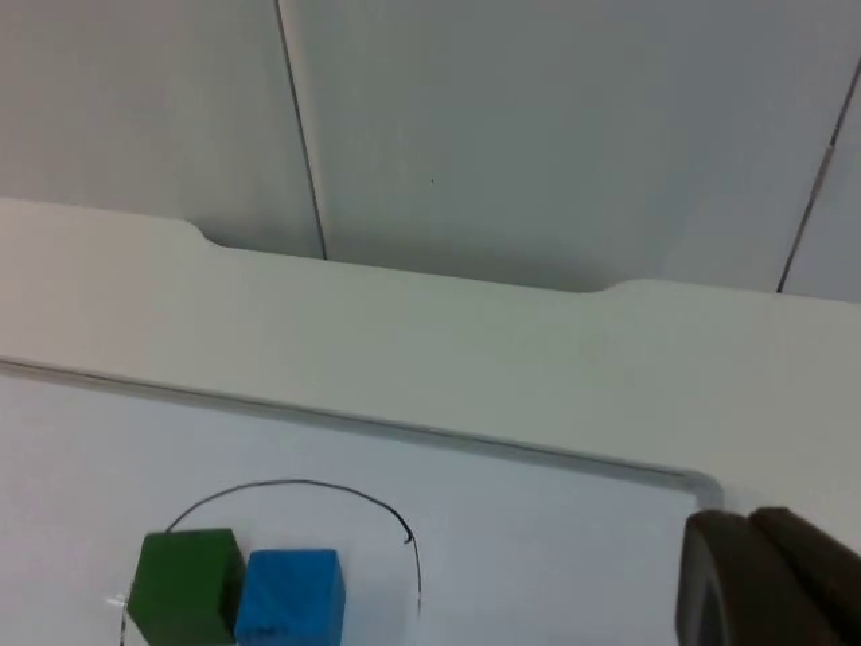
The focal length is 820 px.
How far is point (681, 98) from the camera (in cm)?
57.3
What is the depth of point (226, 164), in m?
0.72
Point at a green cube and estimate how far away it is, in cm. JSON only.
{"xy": [190, 586], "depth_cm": 44.7}
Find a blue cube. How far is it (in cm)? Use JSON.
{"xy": [289, 595], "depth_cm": 44.0}
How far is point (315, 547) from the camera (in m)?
0.52
